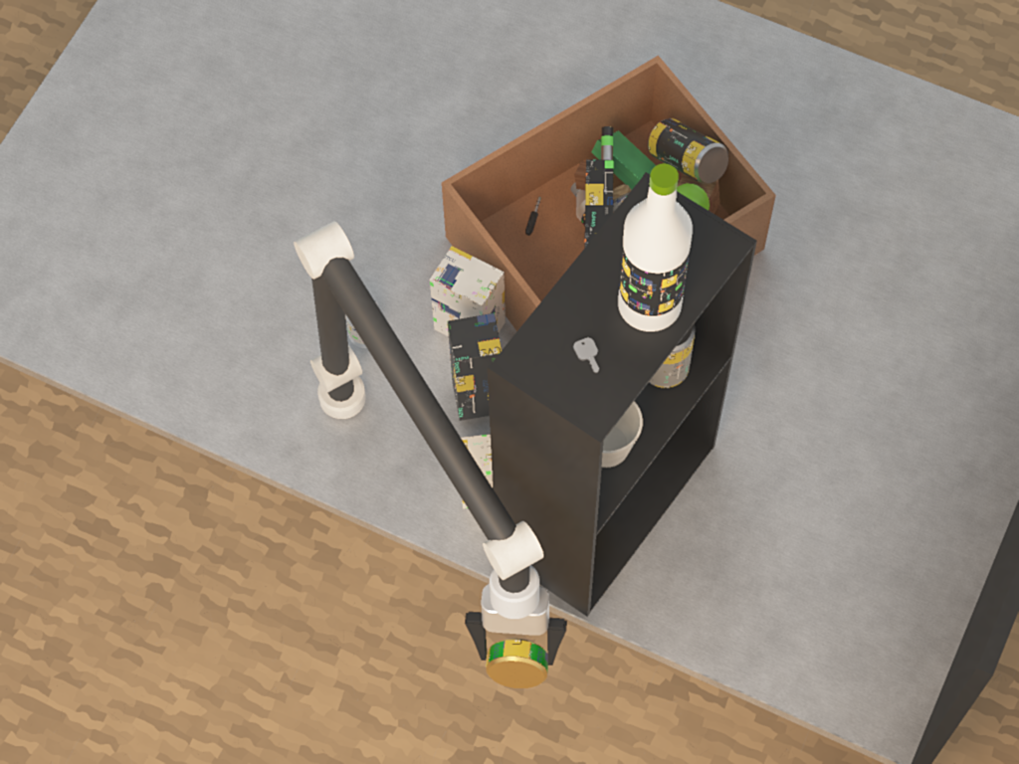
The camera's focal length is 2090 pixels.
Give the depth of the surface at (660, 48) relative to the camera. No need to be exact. About 3.4 m
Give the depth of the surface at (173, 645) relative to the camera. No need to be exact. About 3.6 m
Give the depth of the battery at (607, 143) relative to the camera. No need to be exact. About 3.2 m
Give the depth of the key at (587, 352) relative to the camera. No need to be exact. About 2.5 m
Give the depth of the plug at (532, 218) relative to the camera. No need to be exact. About 3.3 m
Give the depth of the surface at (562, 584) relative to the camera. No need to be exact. About 3.0 m
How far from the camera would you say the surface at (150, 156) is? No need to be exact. About 3.3 m
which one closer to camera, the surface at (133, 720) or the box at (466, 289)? The box at (466, 289)
